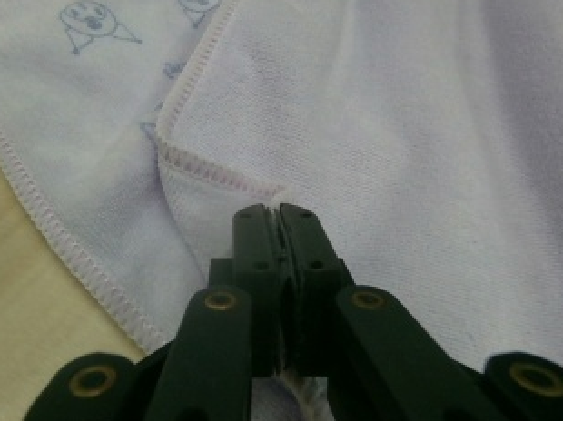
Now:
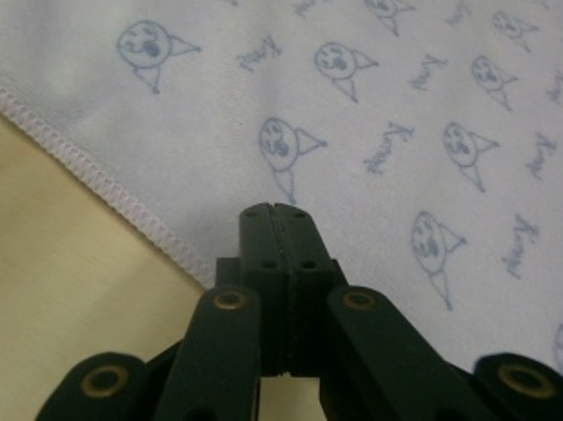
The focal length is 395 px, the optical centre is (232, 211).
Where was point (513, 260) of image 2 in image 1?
out of view
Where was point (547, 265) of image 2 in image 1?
out of view
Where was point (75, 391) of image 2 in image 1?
on the gripper
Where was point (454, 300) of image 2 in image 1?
out of view
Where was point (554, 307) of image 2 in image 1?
out of view
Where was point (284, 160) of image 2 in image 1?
hidden
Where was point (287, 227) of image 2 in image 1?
on the gripper
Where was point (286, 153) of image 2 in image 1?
hidden
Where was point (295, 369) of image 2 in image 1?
on the gripper
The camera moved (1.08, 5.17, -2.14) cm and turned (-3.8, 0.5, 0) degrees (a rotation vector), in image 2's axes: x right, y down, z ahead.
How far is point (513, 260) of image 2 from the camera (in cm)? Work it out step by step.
Match in image 1: out of view, so can't triangulate
Estimated depth ≈ 16.8 cm
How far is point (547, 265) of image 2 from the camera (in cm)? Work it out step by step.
Match in image 1: out of view, so can't triangulate
Estimated depth ≈ 17.2 cm
